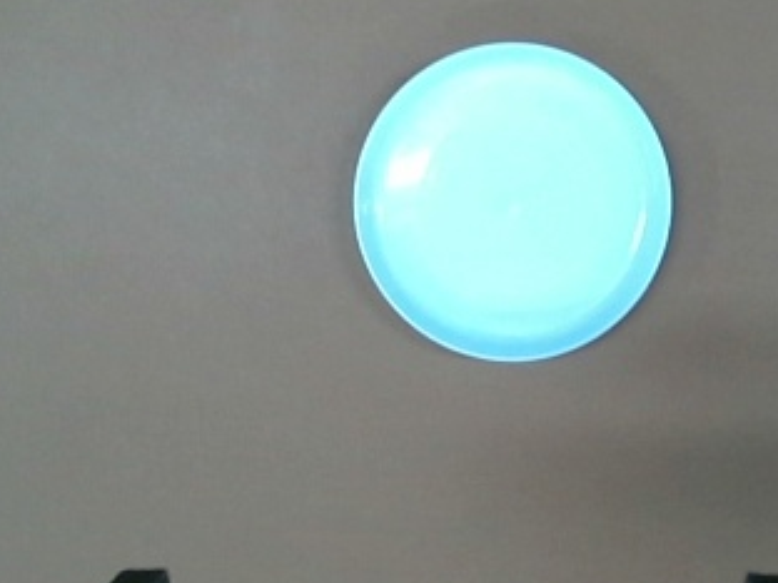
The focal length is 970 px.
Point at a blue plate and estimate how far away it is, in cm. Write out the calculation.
Pixel: (512, 200)
Opposite edges: (352, 203), (672, 203)
Size in the image = 672 - 352 = 320 px
Physical size ≈ 18.7 cm
Depth = focal length * physical size / size in the image = 970 * 18.7 / 320 = 56.7 cm
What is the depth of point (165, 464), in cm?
58.4
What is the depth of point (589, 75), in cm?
56.5
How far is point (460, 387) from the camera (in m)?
0.586
